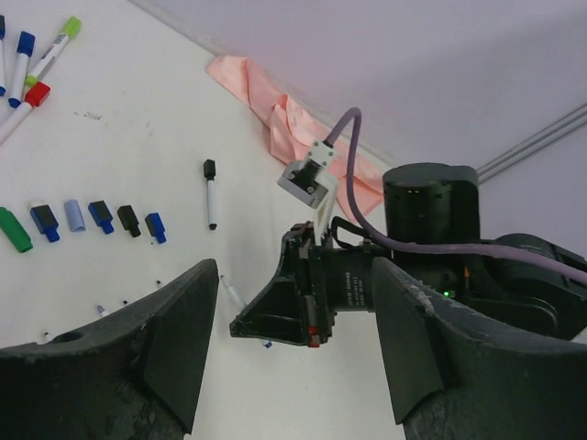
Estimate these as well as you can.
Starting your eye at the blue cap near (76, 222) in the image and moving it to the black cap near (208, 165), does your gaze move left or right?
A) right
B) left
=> A) right
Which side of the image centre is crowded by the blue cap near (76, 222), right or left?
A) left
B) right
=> A) left
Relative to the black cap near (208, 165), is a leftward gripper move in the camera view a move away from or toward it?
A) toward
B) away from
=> A) toward
